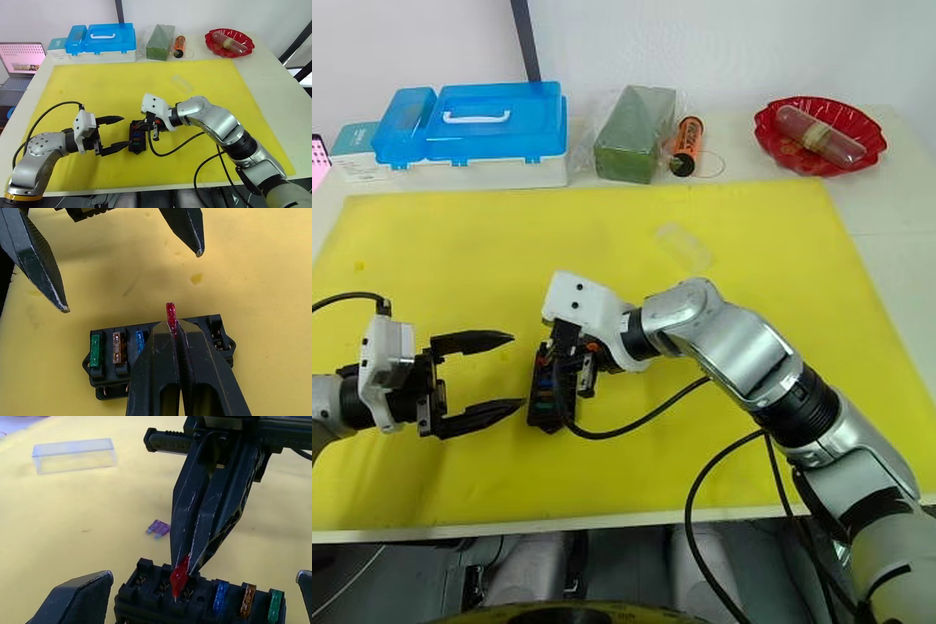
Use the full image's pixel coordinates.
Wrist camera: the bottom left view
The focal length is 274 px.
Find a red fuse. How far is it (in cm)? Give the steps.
Location: (178, 578)
Opposite edges: (172, 591), (190, 556)
Apparent span = sqrt((190 - 172)^2 + (591 - 556)^2) = 39 px
Physical span ≈ 2.0 cm
Distance = focal length * physical span / apparent span = 274 * 2.0 / 39 = 14.1 cm
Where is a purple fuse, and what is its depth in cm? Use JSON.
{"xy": [159, 529], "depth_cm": 24.7}
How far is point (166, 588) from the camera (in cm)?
15.4
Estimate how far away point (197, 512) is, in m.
0.136
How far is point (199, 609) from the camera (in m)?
0.142
